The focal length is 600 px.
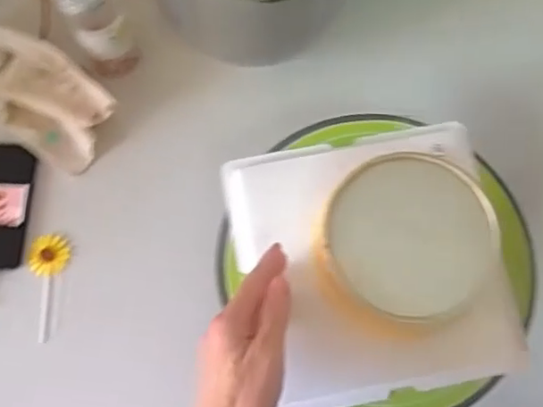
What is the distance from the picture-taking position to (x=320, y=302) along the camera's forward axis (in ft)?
1.73

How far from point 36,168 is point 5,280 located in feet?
0.44

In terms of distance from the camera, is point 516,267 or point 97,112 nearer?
point 516,267

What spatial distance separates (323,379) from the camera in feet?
1.71

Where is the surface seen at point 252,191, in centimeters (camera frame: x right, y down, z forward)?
(-1.7, -1.1, 54.3)

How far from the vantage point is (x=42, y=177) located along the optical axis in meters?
0.71

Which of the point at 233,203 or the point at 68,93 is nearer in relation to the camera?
the point at 233,203

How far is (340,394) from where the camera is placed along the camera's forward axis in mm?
520

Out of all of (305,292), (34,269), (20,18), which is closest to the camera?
(305,292)

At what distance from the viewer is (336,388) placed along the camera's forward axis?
52.1 centimetres

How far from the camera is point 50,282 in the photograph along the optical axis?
2.241ft

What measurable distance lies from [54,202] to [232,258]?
26.9cm

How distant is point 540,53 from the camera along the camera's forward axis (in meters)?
0.69

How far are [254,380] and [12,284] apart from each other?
39.8 centimetres

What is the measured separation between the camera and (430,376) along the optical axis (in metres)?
0.51

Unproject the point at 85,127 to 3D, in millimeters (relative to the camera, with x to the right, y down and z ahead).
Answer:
(-214, -88, 698)

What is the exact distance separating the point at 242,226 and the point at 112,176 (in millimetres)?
233

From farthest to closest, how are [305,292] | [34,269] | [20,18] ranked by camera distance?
[20,18] → [34,269] → [305,292]

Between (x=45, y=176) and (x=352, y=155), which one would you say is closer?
(x=352, y=155)

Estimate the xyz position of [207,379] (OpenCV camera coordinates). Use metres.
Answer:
(-0.043, 0.119, 0.406)

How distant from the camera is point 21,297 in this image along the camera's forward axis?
67.7 cm

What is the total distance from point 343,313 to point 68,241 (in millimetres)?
345

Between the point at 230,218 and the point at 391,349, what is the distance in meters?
0.19
